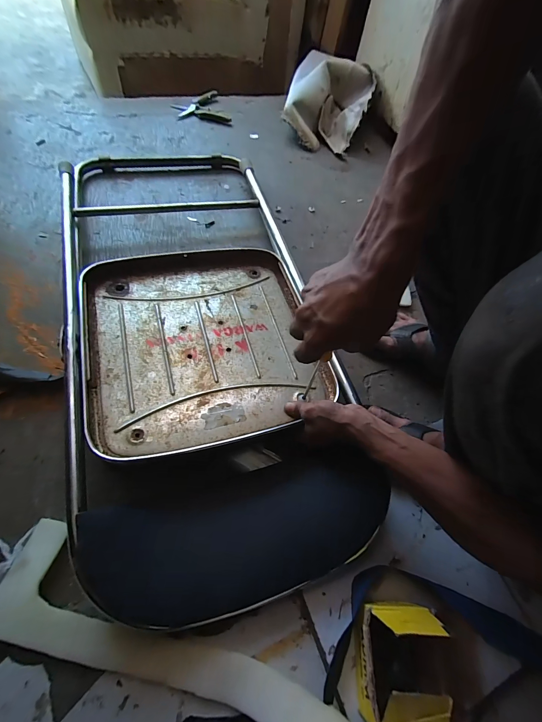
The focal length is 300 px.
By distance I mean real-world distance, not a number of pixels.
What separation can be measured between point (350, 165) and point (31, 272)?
2.820ft

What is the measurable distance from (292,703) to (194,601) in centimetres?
14.8

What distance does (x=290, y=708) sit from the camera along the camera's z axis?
0.289 meters

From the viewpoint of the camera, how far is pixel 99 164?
0.748 m

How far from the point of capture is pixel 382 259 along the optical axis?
240 millimetres

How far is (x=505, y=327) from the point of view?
0.173m

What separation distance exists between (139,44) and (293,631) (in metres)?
1.470

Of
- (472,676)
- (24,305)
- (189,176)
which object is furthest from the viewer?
(189,176)

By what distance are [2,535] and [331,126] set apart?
1220 millimetres

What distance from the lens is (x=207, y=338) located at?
0.521m

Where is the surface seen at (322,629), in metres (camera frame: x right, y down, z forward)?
(0.066, 0.351, 0.362)

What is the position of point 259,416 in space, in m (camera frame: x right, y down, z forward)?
(-0.019, 0.090, 0.460)

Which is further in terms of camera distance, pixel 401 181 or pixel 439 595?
pixel 439 595

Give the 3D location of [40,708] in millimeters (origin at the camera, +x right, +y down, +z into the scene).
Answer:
(-258, 390, 296)

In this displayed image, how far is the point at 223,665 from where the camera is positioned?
12.84 inches

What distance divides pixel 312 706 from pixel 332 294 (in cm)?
42.4

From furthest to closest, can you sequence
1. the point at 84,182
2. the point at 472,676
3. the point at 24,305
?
the point at 84,182, the point at 24,305, the point at 472,676

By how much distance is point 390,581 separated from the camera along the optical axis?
40.1cm

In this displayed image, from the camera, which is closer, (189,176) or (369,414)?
(369,414)

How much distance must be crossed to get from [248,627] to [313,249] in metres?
0.717

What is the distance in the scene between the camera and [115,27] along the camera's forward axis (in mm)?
926

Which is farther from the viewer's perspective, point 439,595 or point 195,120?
point 195,120

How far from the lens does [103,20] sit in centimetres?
90.4
